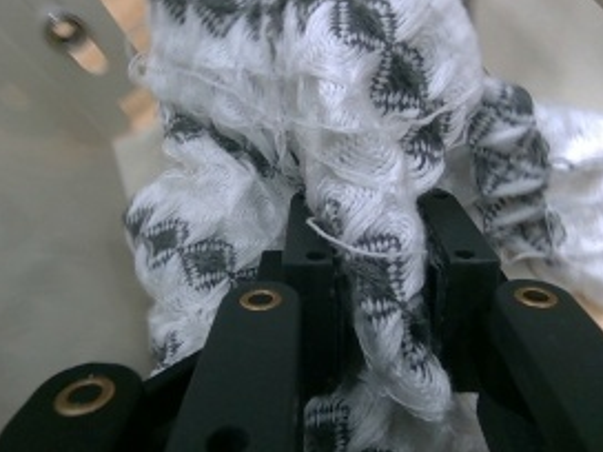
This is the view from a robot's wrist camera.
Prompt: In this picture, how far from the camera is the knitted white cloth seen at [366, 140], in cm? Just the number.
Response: 8.6

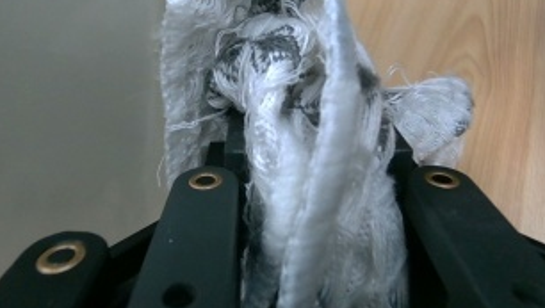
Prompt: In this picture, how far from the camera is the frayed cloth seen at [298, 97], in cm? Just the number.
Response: 8.2

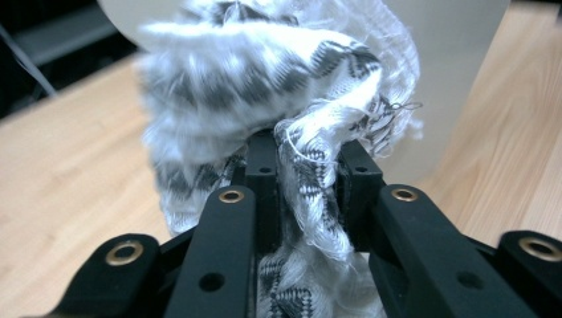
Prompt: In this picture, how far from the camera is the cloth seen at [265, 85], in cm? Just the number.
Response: 9.1

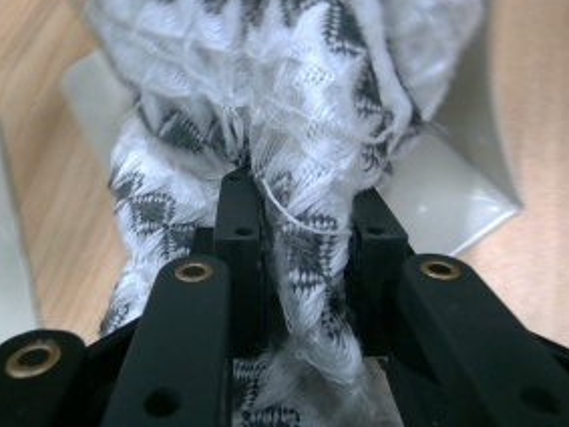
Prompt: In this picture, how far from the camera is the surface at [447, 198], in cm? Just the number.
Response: 11.3

